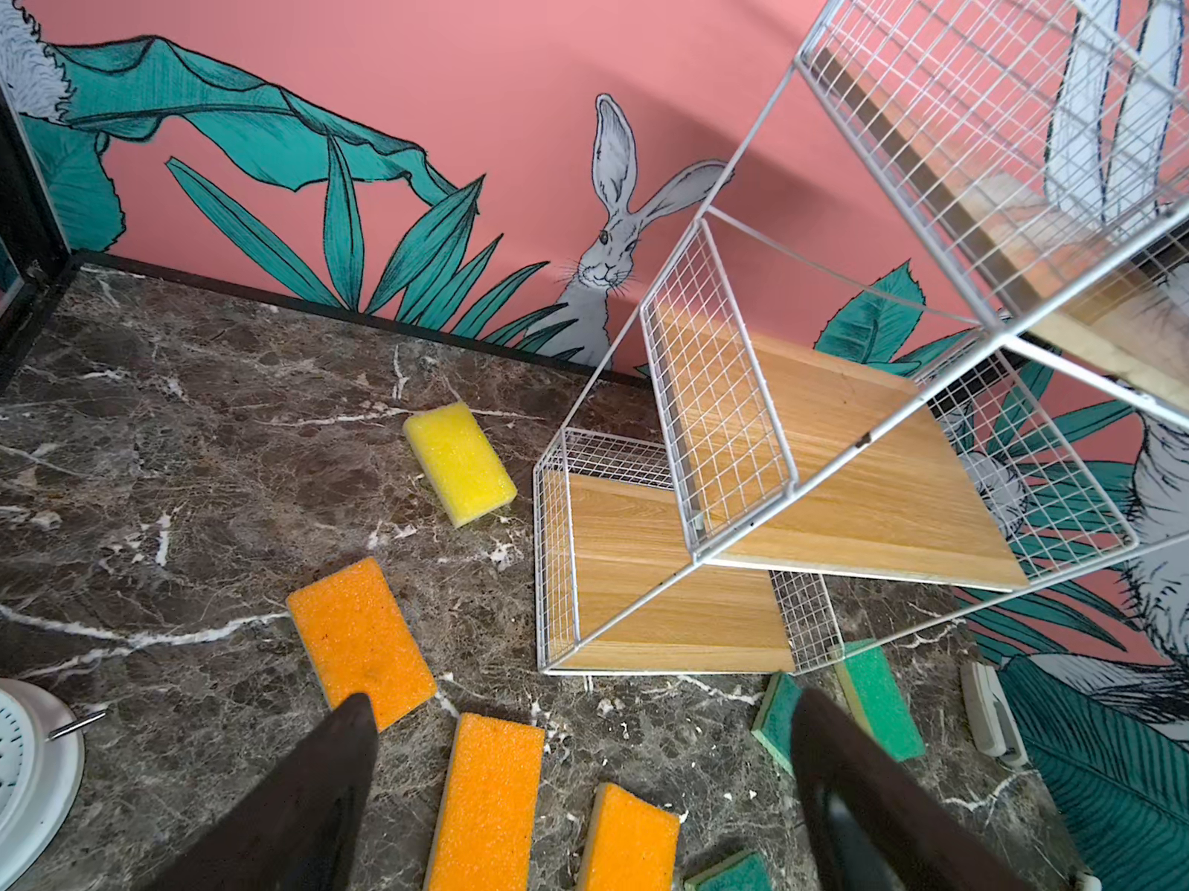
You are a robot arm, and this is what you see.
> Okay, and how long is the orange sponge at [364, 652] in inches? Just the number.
5
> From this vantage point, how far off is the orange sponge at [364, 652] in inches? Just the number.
15
